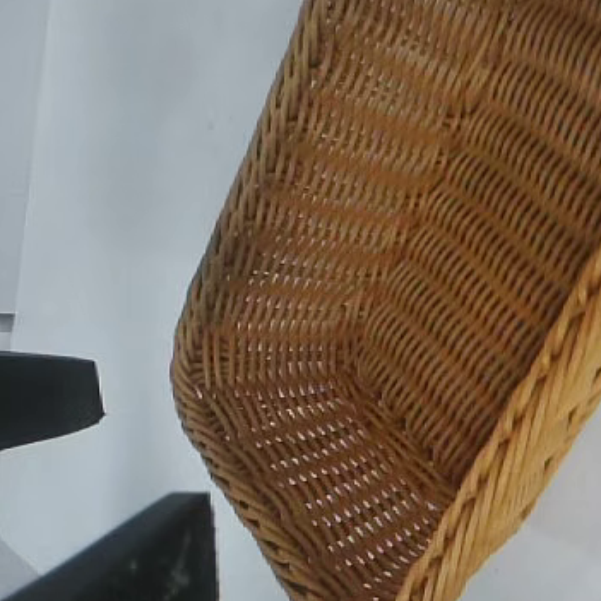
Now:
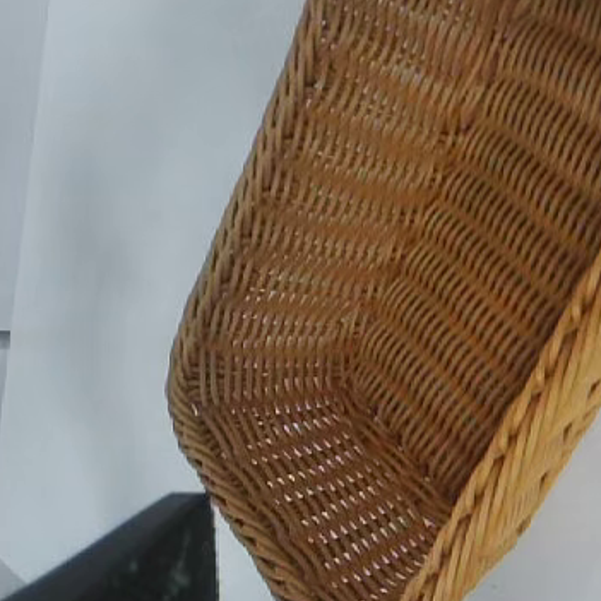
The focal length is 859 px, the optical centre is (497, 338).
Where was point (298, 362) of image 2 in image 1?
[302, 346]
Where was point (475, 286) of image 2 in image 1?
[480, 270]
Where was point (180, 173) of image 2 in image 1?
[183, 156]
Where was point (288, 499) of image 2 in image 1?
[292, 482]
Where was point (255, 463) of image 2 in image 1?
[259, 446]
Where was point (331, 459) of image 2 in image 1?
[334, 443]
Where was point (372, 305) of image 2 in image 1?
[376, 289]
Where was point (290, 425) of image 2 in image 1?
[294, 409]
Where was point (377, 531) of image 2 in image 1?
[381, 515]
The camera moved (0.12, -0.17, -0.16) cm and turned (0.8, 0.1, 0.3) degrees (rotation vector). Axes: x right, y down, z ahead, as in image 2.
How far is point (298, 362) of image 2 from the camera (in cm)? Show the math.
Match in image 1: (302, 346)
Lens distortion: small
Corrected for the turn = (302, 346) rotated by (-0.8, -0.1, -0.3) degrees = (300, 359)
Disparity in y = 359 − 362 = -3 px, too small to triangulate
Depth ≈ 41.4 cm
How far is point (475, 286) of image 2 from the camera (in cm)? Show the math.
Match in image 1: (480, 270)
Lens distortion: small
Corrected for the turn = (480, 270) rotated by (-0.8, -0.1, -0.3) degrees = (478, 282)
Disparity in y = 282 − 286 = -4 px, too small to triangulate
Depth ≈ 38.2 cm
